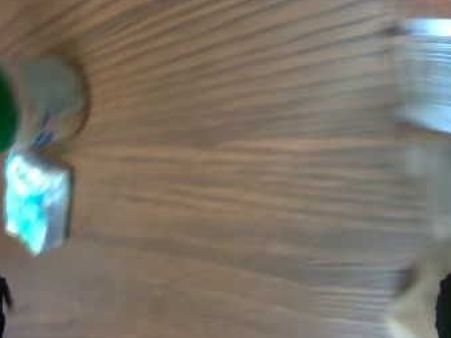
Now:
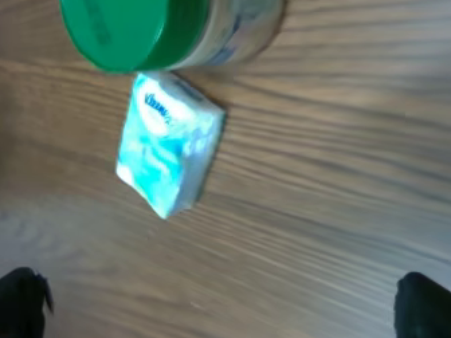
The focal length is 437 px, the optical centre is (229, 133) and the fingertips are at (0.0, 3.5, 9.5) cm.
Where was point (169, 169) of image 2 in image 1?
[35, 217]
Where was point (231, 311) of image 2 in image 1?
[103, 318]
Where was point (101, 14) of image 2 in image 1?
out of view
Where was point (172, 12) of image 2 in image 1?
out of view
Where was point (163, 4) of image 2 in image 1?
out of view
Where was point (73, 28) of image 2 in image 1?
out of view
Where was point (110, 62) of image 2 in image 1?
out of view
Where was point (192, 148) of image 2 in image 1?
[50, 199]
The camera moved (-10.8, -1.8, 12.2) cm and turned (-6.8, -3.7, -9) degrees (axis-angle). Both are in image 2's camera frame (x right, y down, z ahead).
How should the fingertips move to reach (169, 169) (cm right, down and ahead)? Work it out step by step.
Same point in image 1: (35, 217)
Lens distortion: small
With the camera's turn undone = (35, 217) rotated by (6.8, 3.7, 9) degrees = (64, 135)
Shift in x = 64 - 169 = -105 px
Pixels from centre = 64 - 229 = -165 px
Depth = (focal length * move right - pixels from centre * move ahead) / shift = (437 * (-10.8) - (-165) * 12.2) / (-105) = (-4719.6 - (-2013)) / (-105) = -2706.6 / (-105) = 25.8 cm
Right of the camera = (x - centre x) * depth / focal length = (169 - 229) * 25.8 / 437 = -3.5 cm
Down from the camera = (y - centre y) * depth / focal length = (169 - 133) * 25.8 / 437 = 2.1 cm
Offset = (right, down, depth) - fingertips = (-3.5, 2.1, 25.8) - (0.0, 3.5, 9.5) = (-3.5, -1.4, 16.3) cm
Is that point where the fingertips would close? no
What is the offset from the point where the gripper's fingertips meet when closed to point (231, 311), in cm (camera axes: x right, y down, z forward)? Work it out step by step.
Same point in image 1: (103, 318)
Lens distortion: small
With the camera's turn undone = (103, 318) rotated by (6.8, 3.7, 9) degrees = (115, 239)
Shift in x = 115 - 231 = -116 px
Pixels from centre = 115 - 229 = -114 px
Depth = (focal length * move right - pixels from centre * move ahead) / shift = (437 * (-10.8) - (-114) * 12.2) / (-116) = (-4719.6 - (-1390.8)) / (-116) = -3328.8 / (-116) = 28.7 cm
Right of the camera = (x - centre x) * depth / focal length = (231 - 229) * 28.7 / 437 = 0.1 cm
Down from the camera = (y - centre y) * depth / focal length = (311 - 133) * 28.7 / 437 = 11.7 cm
Offset = (right, down, depth) - fingertips = (0.1, 11.7, 28.7) - (0.0, 3.5, 9.5) = (0.1, 8.2, 19.2) cm
Is that point where the fingertips would close? no
